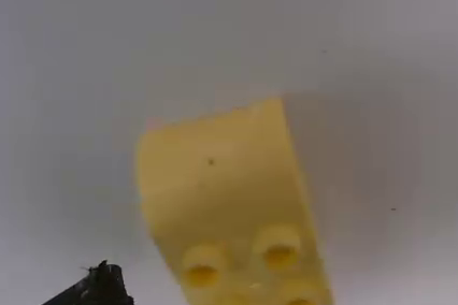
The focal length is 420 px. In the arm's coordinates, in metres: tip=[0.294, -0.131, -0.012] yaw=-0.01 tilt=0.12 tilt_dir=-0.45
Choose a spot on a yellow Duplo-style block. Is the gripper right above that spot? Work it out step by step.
Yellow Duplo-style block: pixel (225, 188)
Spot straight below the gripper: (295, 290)
Offset right in the image ≈ -0.013 m
Offset up in the image ≈ 0.028 m
Image right, in the arm's axes = (cos(yaw), sin(yaw)) = (cos(-0.01), sin(-0.01)) = (1.000, -0.010)
Image up, in the arm's axes = (-sin(yaw), cos(yaw)) = (0.010, 1.000)
Move = offset right × image right + offset up × image up = -0.013 × (1.000, -0.010) + 0.028 × (0.010, 1.000) = (-0.013, 0.028) m
Goal = tip + move = (0.294, -0.131) + (-0.013, 0.028) = (0.281, -0.103) m
Distance to move = √((-0.013)² + 0.028²) = 0.031 m
Lined up (within 0.02 m)? 0.031 ≥ 0.02, so no
